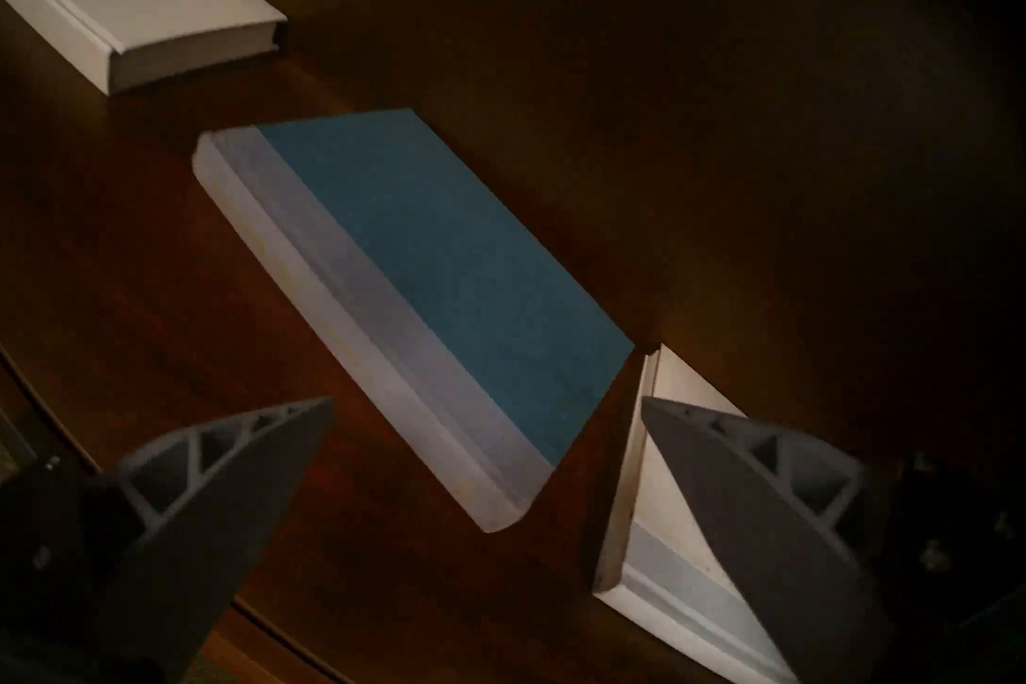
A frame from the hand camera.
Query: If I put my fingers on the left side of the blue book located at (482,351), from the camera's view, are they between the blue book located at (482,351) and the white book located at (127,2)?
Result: Yes.
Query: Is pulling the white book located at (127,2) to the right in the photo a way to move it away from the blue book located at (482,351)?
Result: No.
